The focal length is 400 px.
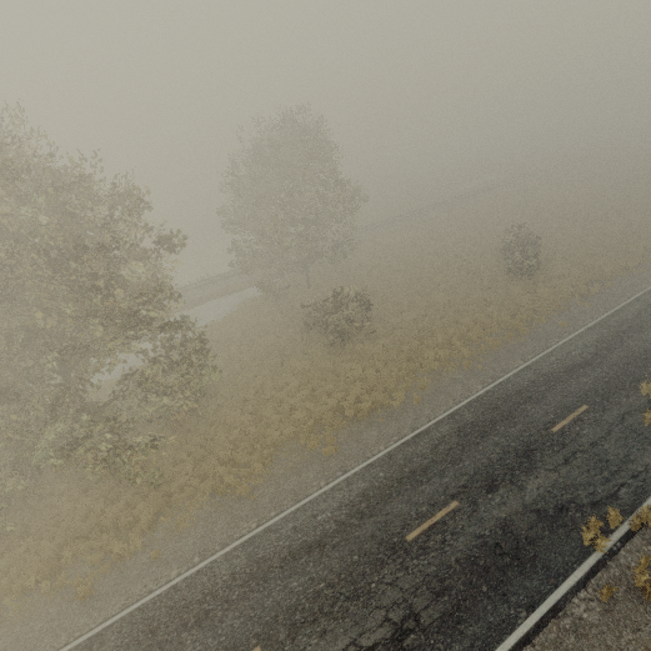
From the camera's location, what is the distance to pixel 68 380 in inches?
695

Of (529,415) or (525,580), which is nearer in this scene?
(525,580)

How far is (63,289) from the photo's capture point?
46.4 ft

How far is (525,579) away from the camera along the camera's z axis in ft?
36.8

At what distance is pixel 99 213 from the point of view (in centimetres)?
1592

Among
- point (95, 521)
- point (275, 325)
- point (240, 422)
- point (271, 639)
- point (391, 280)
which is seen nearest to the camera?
point (271, 639)

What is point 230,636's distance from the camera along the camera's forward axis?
11.4 meters

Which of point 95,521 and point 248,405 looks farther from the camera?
point 248,405

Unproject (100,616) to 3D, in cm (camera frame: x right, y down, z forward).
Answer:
(-722, 935, 1299)

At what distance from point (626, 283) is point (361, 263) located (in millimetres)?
20956

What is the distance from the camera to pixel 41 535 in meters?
16.7

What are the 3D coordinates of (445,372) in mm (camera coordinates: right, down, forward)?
(6284, 2482, 20802)

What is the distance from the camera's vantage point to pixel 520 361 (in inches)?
800

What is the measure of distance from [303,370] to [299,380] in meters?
1.11

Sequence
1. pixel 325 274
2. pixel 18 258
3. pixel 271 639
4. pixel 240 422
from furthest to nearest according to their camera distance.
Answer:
pixel 325 274 → pixel 240 422 → pixel 18 258 → pixel 271 639

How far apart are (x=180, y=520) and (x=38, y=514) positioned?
23.5ft

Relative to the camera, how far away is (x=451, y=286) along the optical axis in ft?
96.0

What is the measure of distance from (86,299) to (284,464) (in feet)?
32.9

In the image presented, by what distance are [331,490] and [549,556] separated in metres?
7.35

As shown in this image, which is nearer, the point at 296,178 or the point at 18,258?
the point at 18,258
